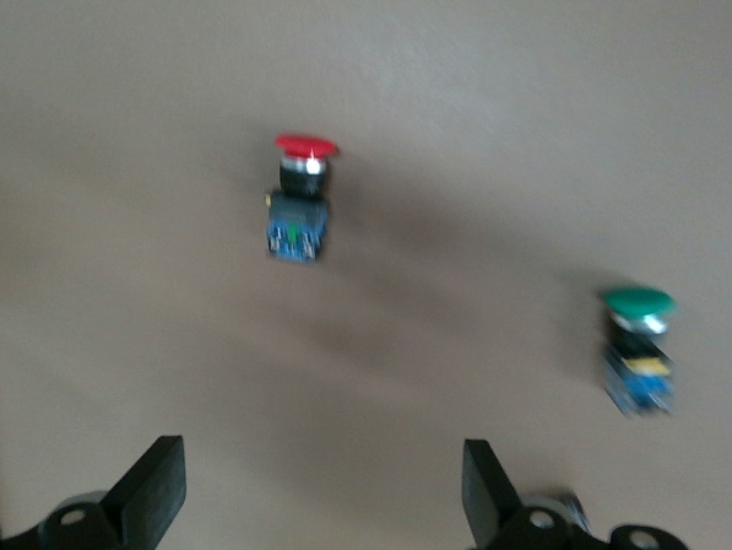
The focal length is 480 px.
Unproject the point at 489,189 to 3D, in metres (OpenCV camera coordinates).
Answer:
(0.081, -0.056, 0.313)

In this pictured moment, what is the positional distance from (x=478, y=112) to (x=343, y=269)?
137mm

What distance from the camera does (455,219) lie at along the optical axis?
321 mm

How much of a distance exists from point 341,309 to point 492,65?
0.190m

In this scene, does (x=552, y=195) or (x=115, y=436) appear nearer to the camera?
(x=552, y=195)

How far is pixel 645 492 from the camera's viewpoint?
0.365 meters

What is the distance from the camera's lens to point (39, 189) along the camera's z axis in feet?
1.134

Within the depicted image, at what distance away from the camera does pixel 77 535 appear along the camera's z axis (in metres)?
0.099

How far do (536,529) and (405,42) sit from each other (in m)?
0.277

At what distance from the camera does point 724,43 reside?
277 mm

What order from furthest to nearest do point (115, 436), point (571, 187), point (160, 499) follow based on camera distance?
point (115, 436) > point (571, 187) > point (160, 499)

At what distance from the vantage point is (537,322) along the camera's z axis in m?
0.336

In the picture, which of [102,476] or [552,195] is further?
[102,476]

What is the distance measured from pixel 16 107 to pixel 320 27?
22.4 centimetres

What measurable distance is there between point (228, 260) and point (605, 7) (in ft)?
0.950

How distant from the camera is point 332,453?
1.261 ft

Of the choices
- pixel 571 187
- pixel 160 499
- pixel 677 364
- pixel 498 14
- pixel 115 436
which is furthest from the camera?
pixel 115 436

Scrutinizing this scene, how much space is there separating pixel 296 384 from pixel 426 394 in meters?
0.101

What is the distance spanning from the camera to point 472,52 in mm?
291

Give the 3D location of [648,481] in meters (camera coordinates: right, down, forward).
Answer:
(0.217, 0.159, 0.362)

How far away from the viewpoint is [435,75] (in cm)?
29.7

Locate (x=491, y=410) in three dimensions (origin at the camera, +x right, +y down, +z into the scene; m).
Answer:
(0.095, 0.103, 0.359)
